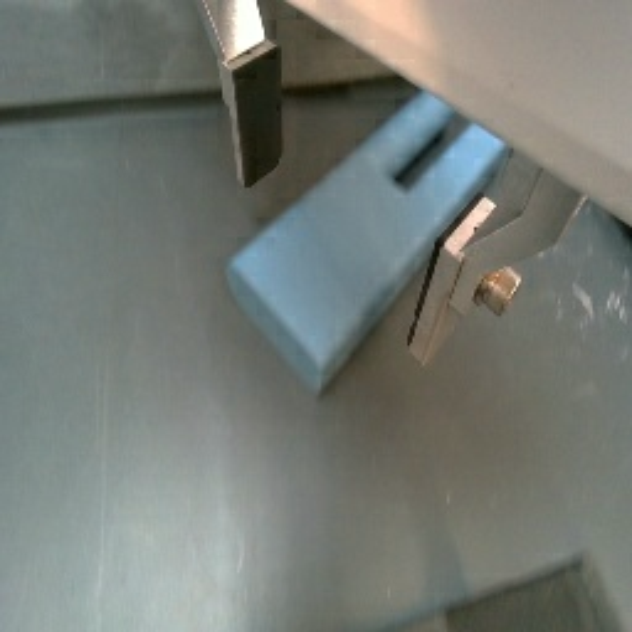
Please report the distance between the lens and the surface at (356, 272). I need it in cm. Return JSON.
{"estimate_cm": 15.0}
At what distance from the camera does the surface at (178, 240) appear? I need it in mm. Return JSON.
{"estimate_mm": 177}
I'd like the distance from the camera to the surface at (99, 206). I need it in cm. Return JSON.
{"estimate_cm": 18.4}
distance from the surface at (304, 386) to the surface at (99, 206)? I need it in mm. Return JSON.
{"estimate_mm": 120}
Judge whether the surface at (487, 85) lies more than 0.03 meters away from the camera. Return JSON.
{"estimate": true}
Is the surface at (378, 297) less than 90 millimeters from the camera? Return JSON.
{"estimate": false}
